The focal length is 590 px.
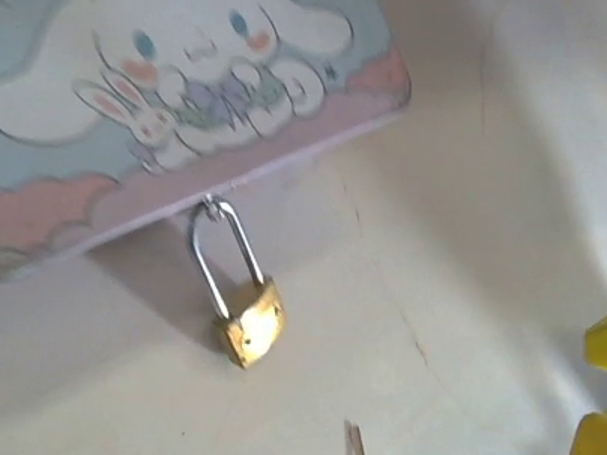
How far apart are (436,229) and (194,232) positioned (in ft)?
0.491

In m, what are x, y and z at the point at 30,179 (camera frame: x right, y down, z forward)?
(-0.066, -0.012, 0.139)

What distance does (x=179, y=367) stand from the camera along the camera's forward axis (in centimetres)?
22.9

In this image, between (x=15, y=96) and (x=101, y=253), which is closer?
(x=15, y=96)

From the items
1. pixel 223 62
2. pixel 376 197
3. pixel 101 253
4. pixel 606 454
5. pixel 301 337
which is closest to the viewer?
pixel 606 454

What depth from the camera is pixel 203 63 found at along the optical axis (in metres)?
0.176

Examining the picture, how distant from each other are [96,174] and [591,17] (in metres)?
0.464

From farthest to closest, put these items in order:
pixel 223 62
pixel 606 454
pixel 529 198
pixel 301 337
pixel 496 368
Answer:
pixel 529 198 > pixel 496 368 > pixel 301 337 > pixel 223 62 > pixel 606 454

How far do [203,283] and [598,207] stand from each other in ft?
1.044

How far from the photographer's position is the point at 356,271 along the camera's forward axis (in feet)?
0.955

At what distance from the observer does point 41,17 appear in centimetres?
14.9

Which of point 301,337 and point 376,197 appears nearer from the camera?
point 301,337

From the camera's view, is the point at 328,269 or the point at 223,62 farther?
the point at 328,269

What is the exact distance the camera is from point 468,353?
32.6 centimetres

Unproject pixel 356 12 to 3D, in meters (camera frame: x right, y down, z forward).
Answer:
(0.019, -0.078, 0.217)

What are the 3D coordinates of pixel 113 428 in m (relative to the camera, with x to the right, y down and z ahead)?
(-0.069, 0.073, 0.210)

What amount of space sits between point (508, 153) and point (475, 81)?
0.164 feet

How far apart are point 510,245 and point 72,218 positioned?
0.943 ft

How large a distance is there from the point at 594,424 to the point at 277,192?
0.638 feet

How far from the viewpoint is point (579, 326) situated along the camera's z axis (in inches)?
15.44

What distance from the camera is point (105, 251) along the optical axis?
22.0 centimetres

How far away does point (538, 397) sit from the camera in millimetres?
355

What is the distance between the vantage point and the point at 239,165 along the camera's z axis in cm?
17.6
